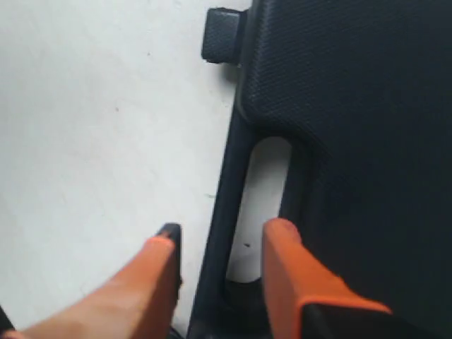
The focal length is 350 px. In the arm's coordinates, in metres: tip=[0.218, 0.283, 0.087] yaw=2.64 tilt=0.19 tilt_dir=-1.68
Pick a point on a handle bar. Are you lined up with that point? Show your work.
Handle bar: pixel (224, 183)
Spot straight below the gripper: (229, 204)
Error right in the image ≈ -0.003 m
Error up in the image ≈ 0.010 m
Image right, in the arm's axes = (cos(yaw), sin(yaw)) = (cos(2.64), sin(2.64)) = (-0.877, 0.481)
Image up, in the arm's axes = (-sin(yaw), cos(yaw)) = (-0.481, -0.877)
Move = error right × image right + error up × image up = -0.003 × (-0.877, 0.481) + 0.010 × (-0.481, -0.877) = (-0.002, -0.010) m
Goal = tip + move = (0.218, 0.283) + (-0.002, -0.010) = (0.216, 0.273) m
Distance to move = √((-0.002)² + (-0.010)²) = 0.010 m
Lined up (within 0.02 m)? 0.010 < 0.02, so yes
